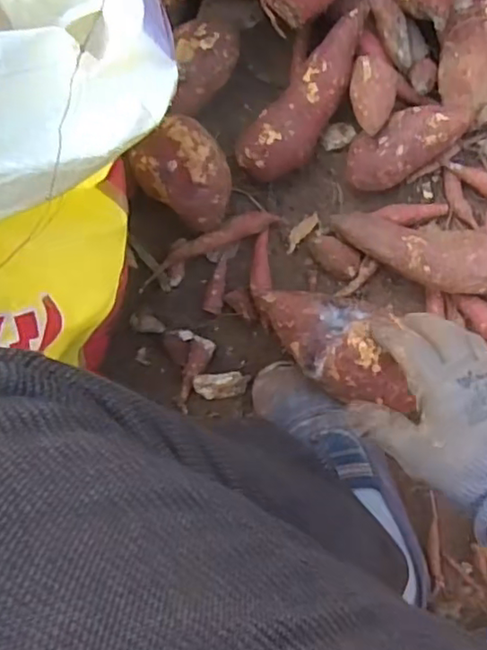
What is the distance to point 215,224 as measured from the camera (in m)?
0.539

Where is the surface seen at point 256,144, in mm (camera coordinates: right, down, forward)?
(11, -158, 525)

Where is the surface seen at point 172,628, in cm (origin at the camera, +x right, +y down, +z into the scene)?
(-1.7, 7.6, 16.1)

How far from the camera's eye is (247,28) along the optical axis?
561 millimetres

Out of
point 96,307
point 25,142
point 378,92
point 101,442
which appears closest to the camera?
point 101,442

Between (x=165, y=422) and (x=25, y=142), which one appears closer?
(x=165, y=422)

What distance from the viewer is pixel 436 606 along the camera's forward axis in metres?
0.501

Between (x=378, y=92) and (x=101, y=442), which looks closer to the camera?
(x=101, y=442)

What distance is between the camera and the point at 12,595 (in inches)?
5.86

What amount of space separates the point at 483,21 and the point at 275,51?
0.200 m

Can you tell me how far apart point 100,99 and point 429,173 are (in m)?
0.343

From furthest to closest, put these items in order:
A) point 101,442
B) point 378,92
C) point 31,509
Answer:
point 378,92 > point 101,442 > point 31,509

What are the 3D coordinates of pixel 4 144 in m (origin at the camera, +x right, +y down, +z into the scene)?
(-0.105, -0.080, 0.273)

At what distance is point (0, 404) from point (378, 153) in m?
0.416

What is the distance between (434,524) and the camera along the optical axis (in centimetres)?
54.8

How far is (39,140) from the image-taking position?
0.289 m

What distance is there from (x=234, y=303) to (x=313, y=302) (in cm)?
9.3

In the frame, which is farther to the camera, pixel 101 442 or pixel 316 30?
pixel 316 30

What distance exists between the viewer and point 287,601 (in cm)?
18.3

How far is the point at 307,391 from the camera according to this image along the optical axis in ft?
1.768

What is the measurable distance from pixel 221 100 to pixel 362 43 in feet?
0.484

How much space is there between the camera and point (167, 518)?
17.7 cm

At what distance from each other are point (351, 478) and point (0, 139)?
1.173 ft
